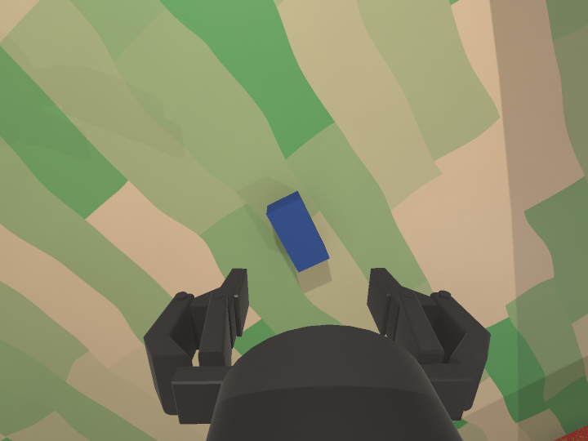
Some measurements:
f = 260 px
(1) Find the real distance, not the image one, between the block at (297,231) and pixel (496,103).
Solution: 20.7 centimetres
(2) Camera distance of the block at (297,231)?
Solution: 22.7 centimetres
(3) closer one? pixel (203,95) / pixel (575,425)
Solution: pixel (203,95)
(4) Pixel (349,29) — depth?
Solution: 20.2 centimetres
(5) Depth ordering question: pixel (91,180) in front of pixel (553,405) relative to the camera?
Solution: yes
